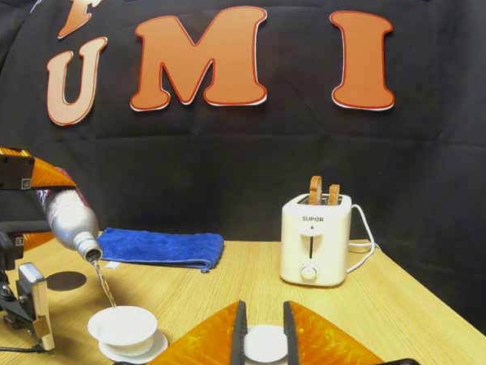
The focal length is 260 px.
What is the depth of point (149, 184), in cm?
67.1
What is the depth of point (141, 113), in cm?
61.7
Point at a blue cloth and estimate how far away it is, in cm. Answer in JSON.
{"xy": [191, 250], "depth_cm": 59.2}
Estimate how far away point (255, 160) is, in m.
0.625
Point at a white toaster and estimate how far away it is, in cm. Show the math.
Location: (314, 224)
Endpoints: (281, 237), (349, 241)
Size in the image = √((349 - 281)² + (241 - 237)²) = 68 px
Physical size ≈ 11.9 cm
Depth = focal length · physical size / size in the image = 260 · 11.9 / 68 = 45.5 cm
